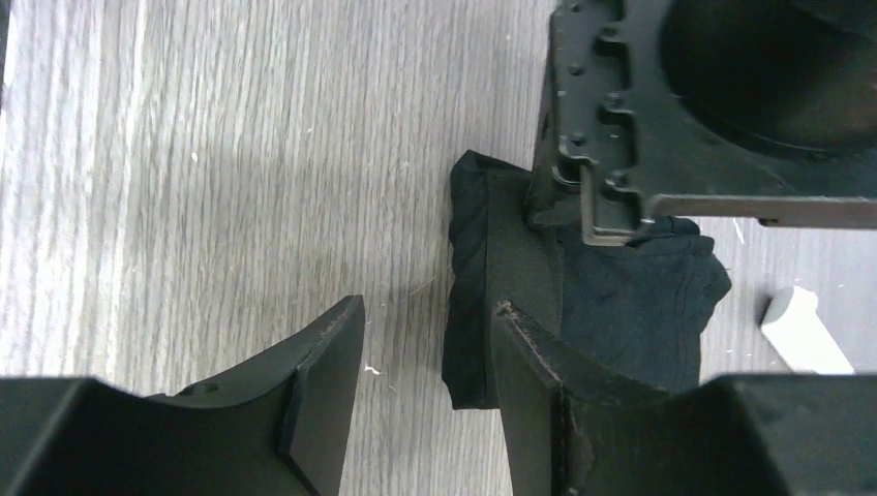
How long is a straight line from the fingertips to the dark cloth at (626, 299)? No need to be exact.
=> The dark cloth at (626, 299) sits 119 millimeters from the gripper's fingertips.
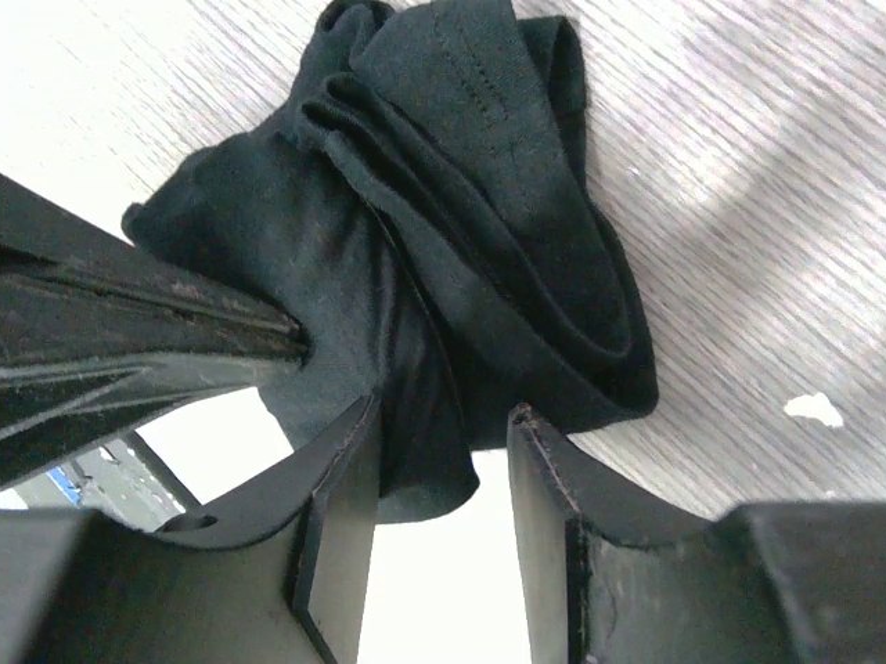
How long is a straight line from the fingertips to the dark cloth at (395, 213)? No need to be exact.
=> The dark cloth at (395, 213) sits 51 millimeters from the gripper's fingertips.
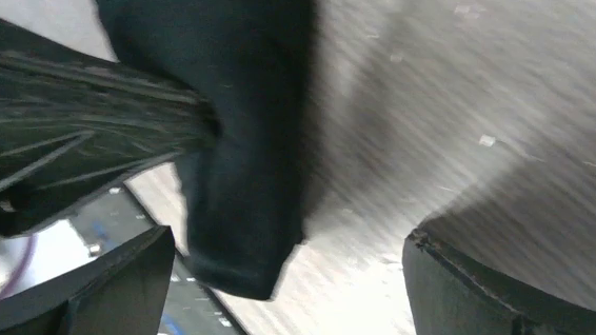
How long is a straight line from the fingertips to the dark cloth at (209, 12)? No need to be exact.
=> The dark cloth at (209, 12) sits 73 millimeters from the gripper's fingertips.
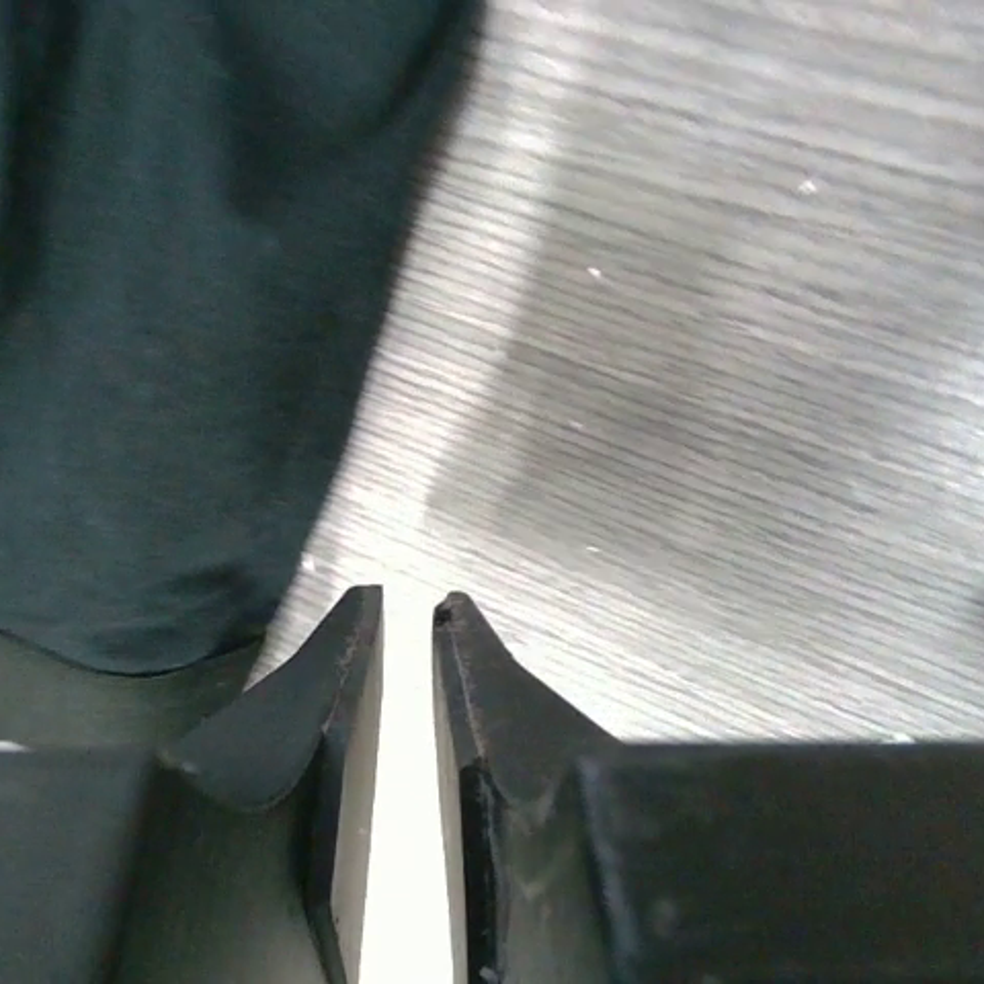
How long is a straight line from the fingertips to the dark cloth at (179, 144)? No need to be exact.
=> The dark cloth at (179, 144) sits 87 millimeters from the gripper's fingertips.
